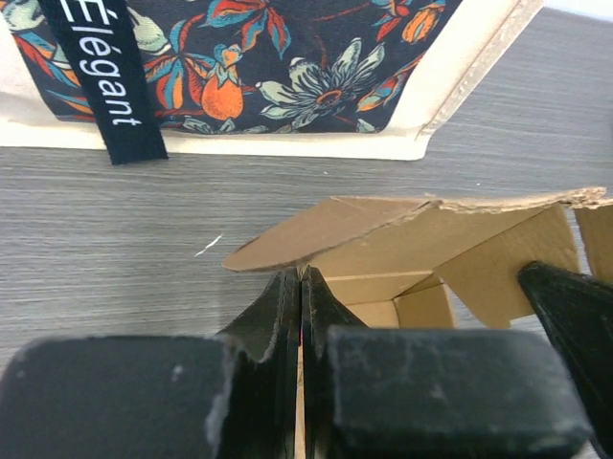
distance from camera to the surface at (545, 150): 0.400 m.
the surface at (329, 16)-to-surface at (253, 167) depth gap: 0.121 m.
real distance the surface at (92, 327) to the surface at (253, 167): 0.157 m.
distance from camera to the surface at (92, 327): 0.232 m.
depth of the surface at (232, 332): 0.082 m.
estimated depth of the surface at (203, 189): 0.281 m.
